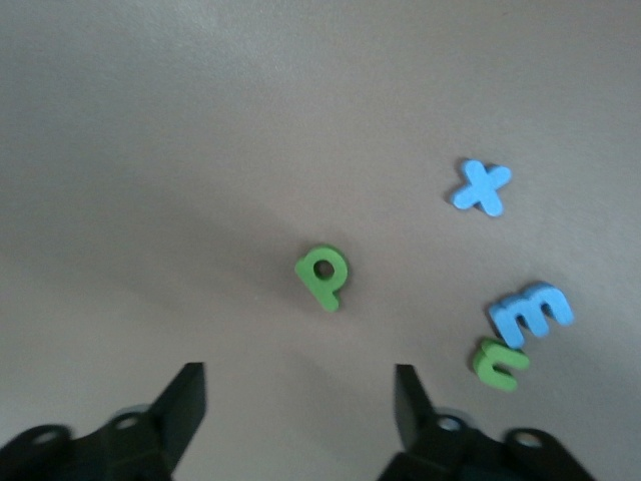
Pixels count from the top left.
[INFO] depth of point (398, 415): 15 cm
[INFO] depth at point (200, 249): 21 cm
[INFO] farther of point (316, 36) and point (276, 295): point (276, 295)
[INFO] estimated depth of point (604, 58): 18 cm
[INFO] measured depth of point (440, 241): 20 cm
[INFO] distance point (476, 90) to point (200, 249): 16 cm
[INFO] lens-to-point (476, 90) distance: 18 cm
